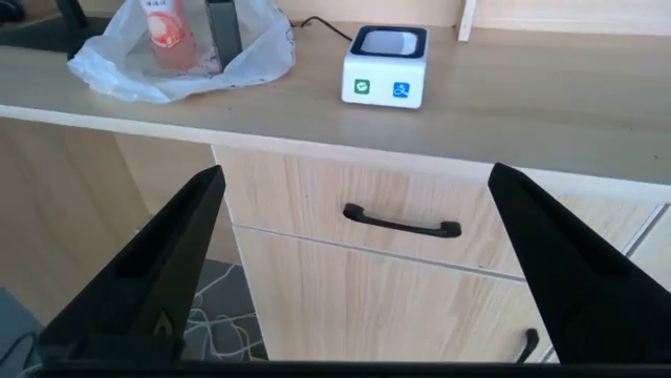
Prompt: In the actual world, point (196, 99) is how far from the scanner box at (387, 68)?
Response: 9.6 in

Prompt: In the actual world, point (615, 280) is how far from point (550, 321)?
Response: 0.8 in

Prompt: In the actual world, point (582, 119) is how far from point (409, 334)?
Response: 15.6 in

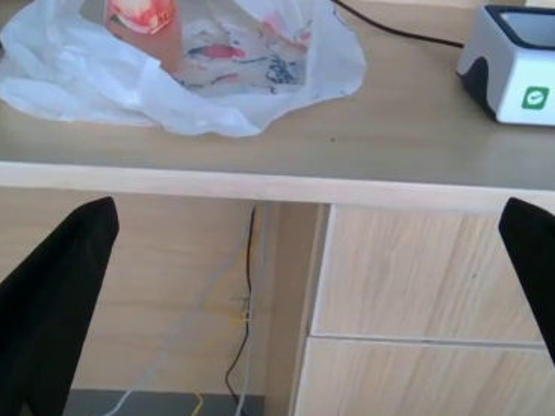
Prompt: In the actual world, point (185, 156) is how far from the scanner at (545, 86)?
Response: 11.0 in

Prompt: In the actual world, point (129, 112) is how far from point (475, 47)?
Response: 11.9 in

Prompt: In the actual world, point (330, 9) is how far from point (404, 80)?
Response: 3.9 in

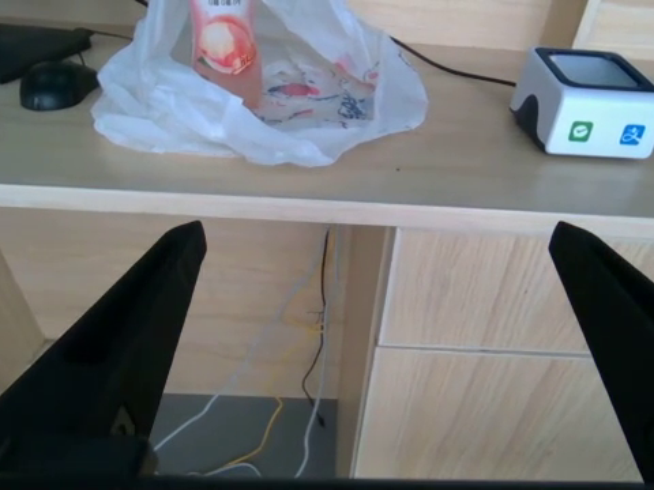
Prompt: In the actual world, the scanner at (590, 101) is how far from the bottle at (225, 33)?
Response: 12.6 in

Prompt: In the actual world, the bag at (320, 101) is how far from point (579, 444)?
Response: 18.9 in

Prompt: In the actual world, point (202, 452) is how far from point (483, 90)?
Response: 42.0 in

